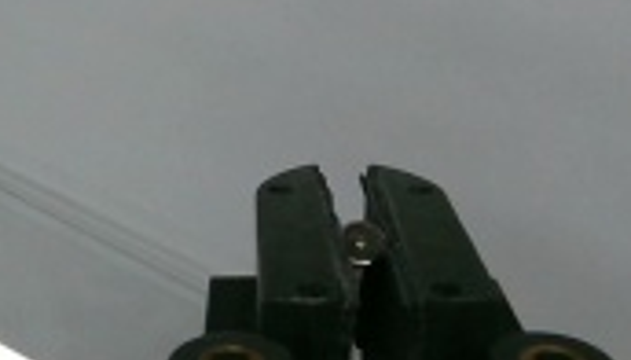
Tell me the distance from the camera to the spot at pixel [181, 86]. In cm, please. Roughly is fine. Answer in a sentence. In camera coordinates, the spot at pixel [181, 86] has a depth of 18 centimetres.
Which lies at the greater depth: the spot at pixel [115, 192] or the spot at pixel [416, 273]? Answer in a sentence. Between the spot at pixel [115, 192] and the spot at pixel [416, 273], the object deeper in the scene is the spot at pixel [115, 192].
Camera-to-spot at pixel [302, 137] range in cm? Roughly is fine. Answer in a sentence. The camera is separated from the spot at pixel [302, 137] by 17 centimetres.
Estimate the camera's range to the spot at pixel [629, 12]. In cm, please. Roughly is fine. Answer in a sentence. The camera sees the spot at pixel [629, 12] at a depth of 20 centimetres.
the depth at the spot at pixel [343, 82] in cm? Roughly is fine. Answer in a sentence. The camera's distance to the spot at pixel [343, 82] comes out to 18 centimetres.
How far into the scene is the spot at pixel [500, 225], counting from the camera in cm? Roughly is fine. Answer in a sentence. In this image, the depth of the spot at pixel [500, 225] is roughly 17 centimetres.
